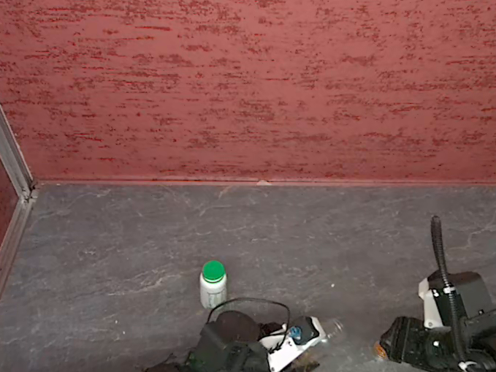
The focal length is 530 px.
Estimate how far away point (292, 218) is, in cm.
117.9
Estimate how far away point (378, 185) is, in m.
1.250
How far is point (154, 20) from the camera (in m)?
0.951
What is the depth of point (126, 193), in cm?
123.1
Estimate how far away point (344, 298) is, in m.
1.054
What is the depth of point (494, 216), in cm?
118.3
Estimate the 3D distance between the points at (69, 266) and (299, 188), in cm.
54.0
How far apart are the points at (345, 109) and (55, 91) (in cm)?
59.7
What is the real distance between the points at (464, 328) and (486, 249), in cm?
54.8
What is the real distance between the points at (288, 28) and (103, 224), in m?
0.570
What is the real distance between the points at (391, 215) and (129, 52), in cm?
64.7
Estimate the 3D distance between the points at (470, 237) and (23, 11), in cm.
99.0
